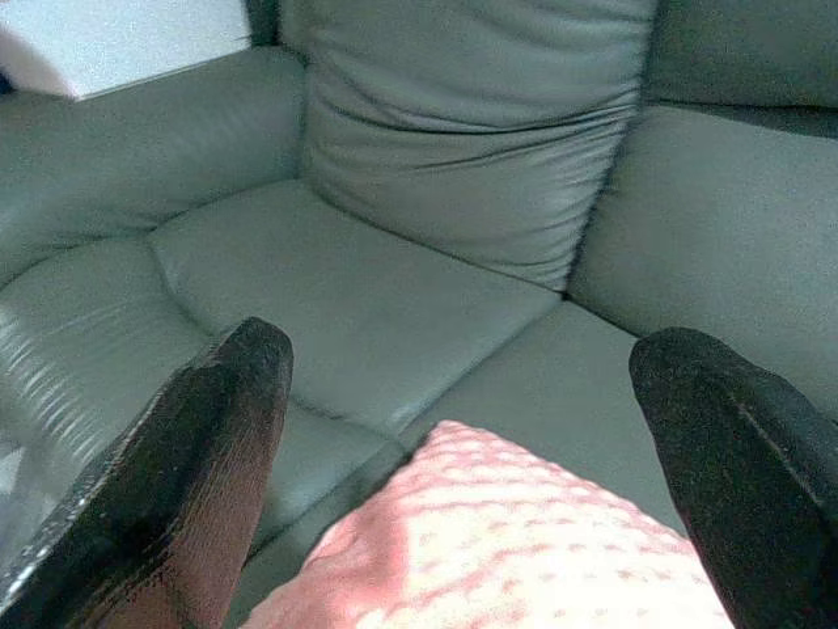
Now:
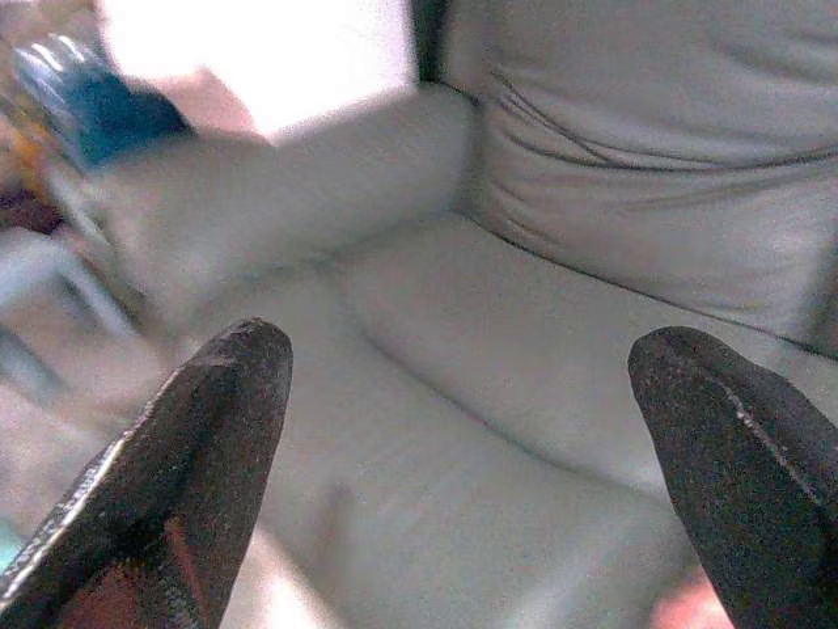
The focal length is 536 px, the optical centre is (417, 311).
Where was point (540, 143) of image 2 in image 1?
[349, 106]
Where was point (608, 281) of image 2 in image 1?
[413, 240]
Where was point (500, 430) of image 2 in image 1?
hidden
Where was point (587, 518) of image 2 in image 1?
[321, 459]
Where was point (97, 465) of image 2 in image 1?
on the gripper
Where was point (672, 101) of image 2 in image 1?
[446, 65]
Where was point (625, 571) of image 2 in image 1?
[338, 503]
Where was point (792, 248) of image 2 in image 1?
[557, 206]
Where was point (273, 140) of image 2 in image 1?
[87, 102]
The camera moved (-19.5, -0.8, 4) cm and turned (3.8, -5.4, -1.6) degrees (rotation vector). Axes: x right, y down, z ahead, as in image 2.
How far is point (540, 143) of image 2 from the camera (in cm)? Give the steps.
Match in image 1: (349, 106)
Lens distortion: small
With the camera's turn undone = (349, 106) rotated by (-3.8, 5.4, 1.6) degrees = (406, 146)
Disparity in x = 406 − 540 = -134 px
Pixels from centre = 406 − 417 = -11 px
Depth = (focal length × move right − pixels from centre × move ahead) / disparity = (536 × (-19.5) − (-11) × 4) / (-134) = (-10452 − (-44)) / (-134) = -10408 / (-134) = 77.7 cm
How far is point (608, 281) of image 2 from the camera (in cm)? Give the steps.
Match in image 1: (413, 240)
Lens distortion: small
With the camera's turn undone = (413, 240) rotated by (-3.8, 5.4, 1.6) degrees = (465, 276)
Disparity in x = 465 − 608 = -143 px
Pixels from centre = 465 − 417 = 48 px
Depth = (focal length × move right − pixels from centre × move ahead) / disparity = (536 × (-19.5) − 48 × 4) / (-143) = (-10452 − 192) / (-143) = -10644 / (-143) = 74.4 cm
